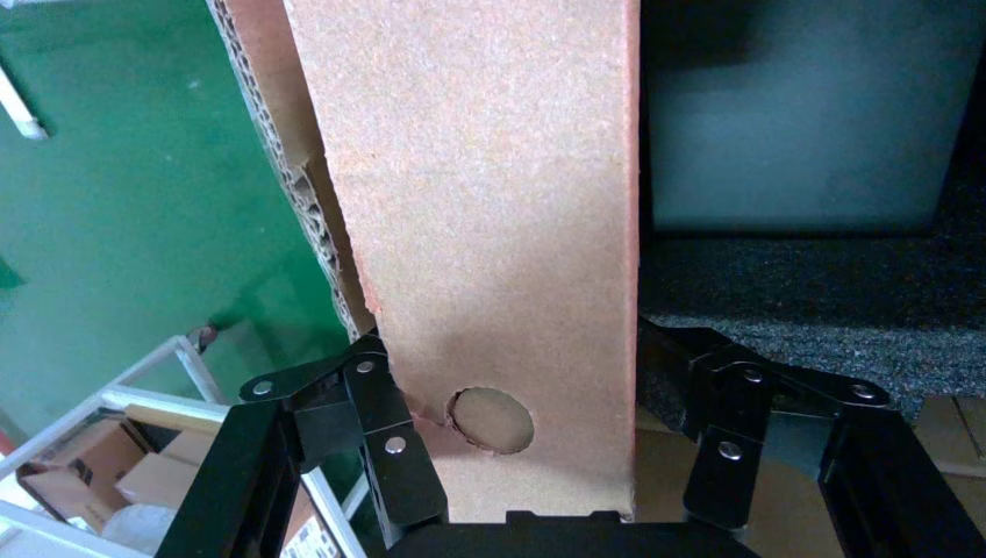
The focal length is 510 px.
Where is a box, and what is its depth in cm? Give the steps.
Location: (155, 485)
Edges: (149, 504), (163, 456)
Apparent span = sqrt((163 - 149)**2 + (504 - 456)**2) = 50 px
Actual span ~ 11.6 cm
Depth = focal length * actual span / apparent span = 510 * 11.6 / 50 = 118.3 cm
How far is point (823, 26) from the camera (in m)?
0.263
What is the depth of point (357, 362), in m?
0.129
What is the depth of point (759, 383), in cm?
11.7
